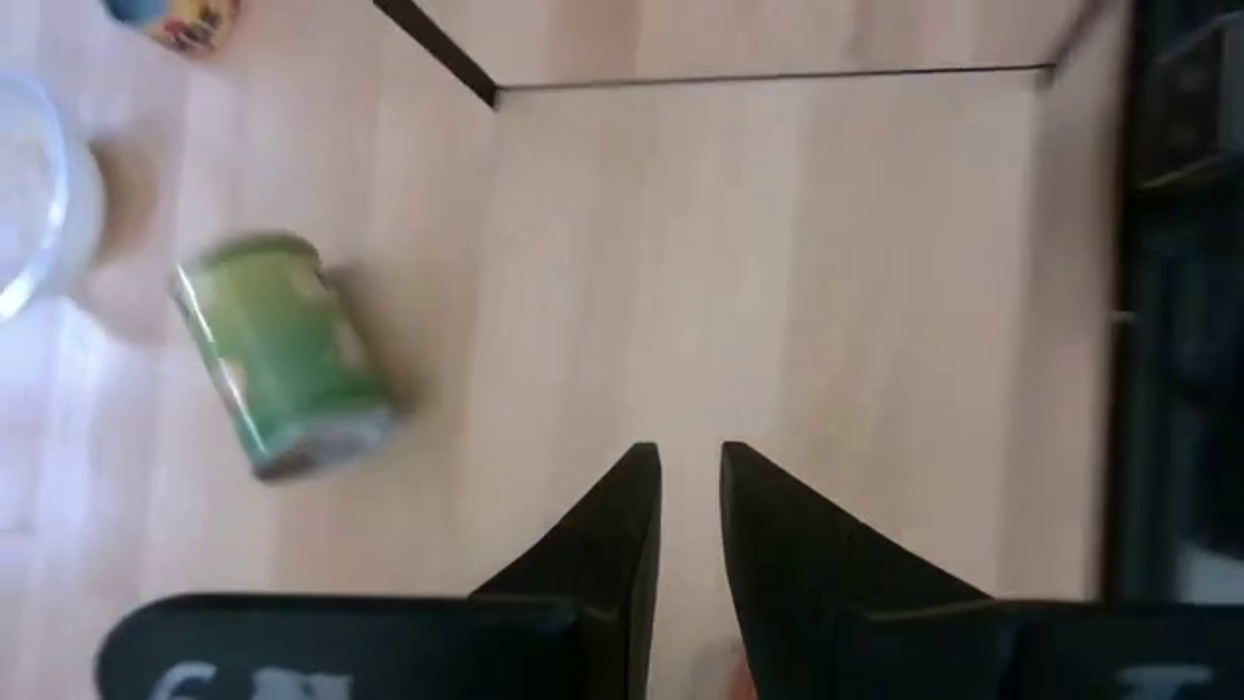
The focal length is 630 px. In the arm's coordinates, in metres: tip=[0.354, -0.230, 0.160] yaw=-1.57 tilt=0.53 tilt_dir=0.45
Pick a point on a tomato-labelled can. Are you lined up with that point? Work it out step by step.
Tomato-labelled can: pixel (191, 37)
Spot straight below the gripper: (750, 448)
Gap right in the picture ≈ -0.307 m
Gap up in the picture ≈ 0.232 m
Picture right, in the arm's axes = (cos(yaw), sin(yaw)) = (cos(-1.57), sin(-1.57)) = (0.001, -1.000)
Picture up, in the arm's axes = (-sin(yaw), cos(yaw)) = (1.000, 0.001)
Move = gap right * picture right + gap up * picture up = -0.307 * (0.001, -1.000) + 0.232 * (1.000, 0.001) = (0.232, 0.307) m
Goal = tip + move = (0.354, -0.230) + (0.232, 0.307) = (0.586, 0.077) m
Length of the move = sqrt(0.232^2 + 0.307^2) = 0.385 m
Lined up (within 0.02 m)? 0.385 >= 0.02, so no
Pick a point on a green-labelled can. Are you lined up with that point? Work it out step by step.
Green-labelled can: pixel (300, 387)
Spot straight below the gripper: (750, 448)
Gap right in the picture ≈ -0.184 m
Gap up in the picture ≈ 0.026 m
Picture right, in the arm's axes = (cos(yaw), sin(yaw)) = (cos(-1.57), sin(-1.57)) = (0.001, -1.000)
Picture up, in the arm's axes = (-sin(yaw), cos(yaw)) = (1.000, 0.001)
Move = gap right * picture right + gap up * picture up = -0.184 * (0.001, -1.000) + 0.026 * (1.000, 0.001) = (0.026, 0.184) m
Goal = tip + move = (0.354, -0.230) + (0.026, 0.184) = (0.380, -0.046) m
Length of the move = sqrt(0.026^2 + 0.184^2) = 0.186 m
Lined up (within 0.02 m)? 0.186 >= 0.02, so no
